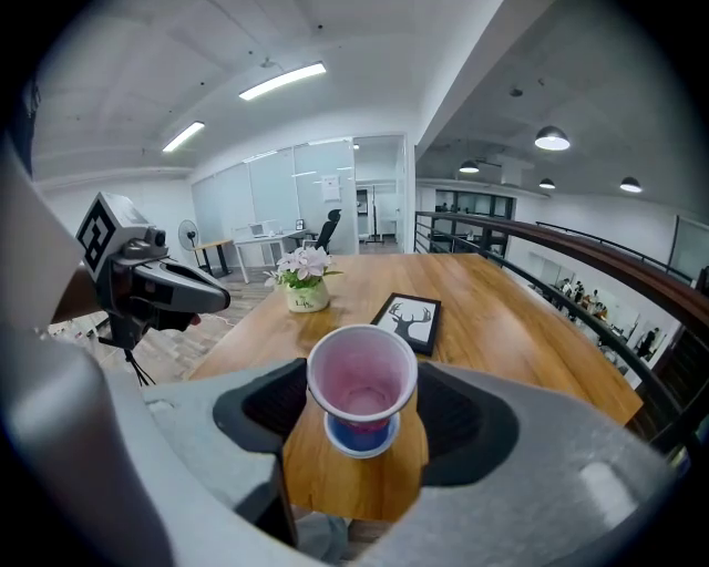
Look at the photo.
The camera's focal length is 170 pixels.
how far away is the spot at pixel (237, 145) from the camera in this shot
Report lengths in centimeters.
261.6
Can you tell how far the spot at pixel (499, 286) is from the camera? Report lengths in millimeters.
524
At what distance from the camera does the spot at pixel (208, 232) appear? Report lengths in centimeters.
347.8
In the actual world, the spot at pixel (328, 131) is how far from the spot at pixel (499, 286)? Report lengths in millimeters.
3502
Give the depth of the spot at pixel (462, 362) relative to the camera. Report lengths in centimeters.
27.5
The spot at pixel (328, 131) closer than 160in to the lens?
yes
